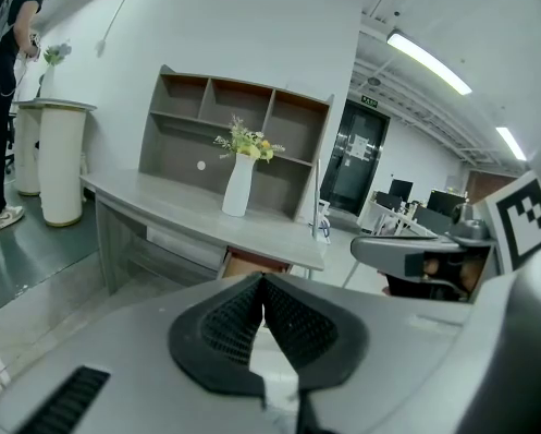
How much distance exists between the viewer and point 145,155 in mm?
710

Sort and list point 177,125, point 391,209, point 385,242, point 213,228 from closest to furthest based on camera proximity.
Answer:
point 385,242, point 213,228, point 177,125, point 391,209

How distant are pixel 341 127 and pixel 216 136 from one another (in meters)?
3.164

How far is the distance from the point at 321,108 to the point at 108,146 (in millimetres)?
1423

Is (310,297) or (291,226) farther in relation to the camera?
(291,226)

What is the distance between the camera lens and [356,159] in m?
3.160

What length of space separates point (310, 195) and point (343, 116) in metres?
3.121

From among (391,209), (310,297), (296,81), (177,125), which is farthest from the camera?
(391,209)

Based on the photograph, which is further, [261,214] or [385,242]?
[261,214]

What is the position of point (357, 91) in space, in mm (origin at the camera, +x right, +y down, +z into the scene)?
(1691, -2266, 2354)

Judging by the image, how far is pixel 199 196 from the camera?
69.8 cm

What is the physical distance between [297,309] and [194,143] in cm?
92.8

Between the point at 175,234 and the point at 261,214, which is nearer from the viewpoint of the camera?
the point at 175,234

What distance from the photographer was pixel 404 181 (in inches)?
96.83

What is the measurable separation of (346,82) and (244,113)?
563 mm

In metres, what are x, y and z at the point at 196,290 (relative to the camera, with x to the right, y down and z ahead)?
(-0.041, 0.043, 0.086)

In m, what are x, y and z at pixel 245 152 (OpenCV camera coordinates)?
(-0.086, -0.225, 0.537)

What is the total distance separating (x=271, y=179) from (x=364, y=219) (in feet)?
10.733

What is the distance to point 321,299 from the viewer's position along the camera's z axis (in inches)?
2.92

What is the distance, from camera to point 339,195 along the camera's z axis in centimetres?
341.6

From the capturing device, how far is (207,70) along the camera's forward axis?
2.106ft

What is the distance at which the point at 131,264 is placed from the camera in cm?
84.2

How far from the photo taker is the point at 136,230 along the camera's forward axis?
32.20 inches
